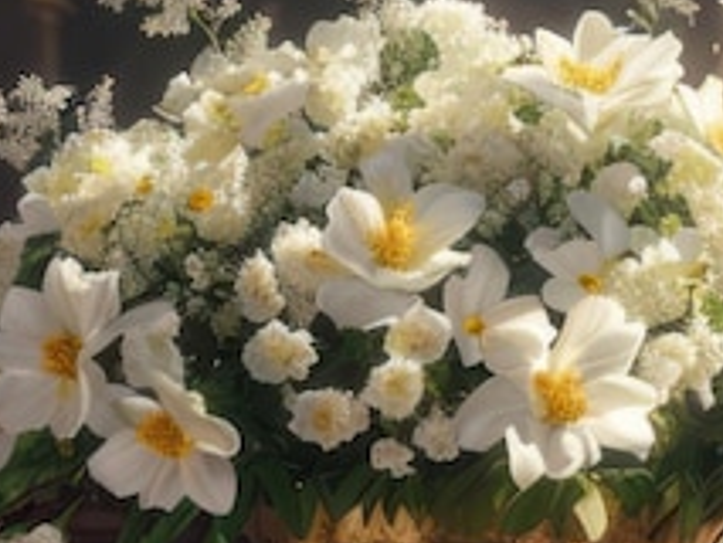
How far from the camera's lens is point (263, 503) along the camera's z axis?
2.30 metres

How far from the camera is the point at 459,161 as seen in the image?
2.27 meters

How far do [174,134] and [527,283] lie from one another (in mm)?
368

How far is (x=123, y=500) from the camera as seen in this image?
241 centimetres

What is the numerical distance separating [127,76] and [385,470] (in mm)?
17839

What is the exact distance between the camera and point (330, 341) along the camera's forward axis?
7.38 ft

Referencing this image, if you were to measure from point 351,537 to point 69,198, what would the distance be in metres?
0.33

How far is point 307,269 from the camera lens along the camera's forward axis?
2.19 m

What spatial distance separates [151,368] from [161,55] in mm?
17895

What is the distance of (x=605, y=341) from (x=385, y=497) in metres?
0.20

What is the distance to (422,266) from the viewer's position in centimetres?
218

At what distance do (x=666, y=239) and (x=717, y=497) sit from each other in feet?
0.65

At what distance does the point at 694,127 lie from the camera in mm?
2277

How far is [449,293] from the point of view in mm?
2156

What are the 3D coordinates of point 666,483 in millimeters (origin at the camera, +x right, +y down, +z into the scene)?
(212, 148, 2242)

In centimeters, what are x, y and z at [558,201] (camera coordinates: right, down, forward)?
(14, -5, 228)

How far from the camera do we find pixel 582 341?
2126 mm

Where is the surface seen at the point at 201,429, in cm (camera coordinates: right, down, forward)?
(-11, 11, 217)
